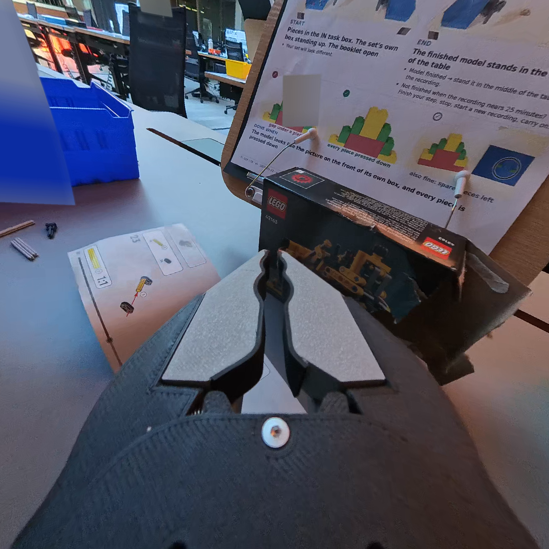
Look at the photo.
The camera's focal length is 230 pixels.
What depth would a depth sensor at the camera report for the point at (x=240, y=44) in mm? The distance between the lens and the point at (x=240, y=44) is 3521 mm.
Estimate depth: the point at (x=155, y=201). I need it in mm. In camera coordinates, the point at (x=155, y=201) has a depth of 358 mm.
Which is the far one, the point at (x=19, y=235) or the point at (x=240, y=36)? Ranking the point at (x=19, y=235) and the point at (x=240, y=36) by depth, the farther comes out as the point at (x=240, y=36).
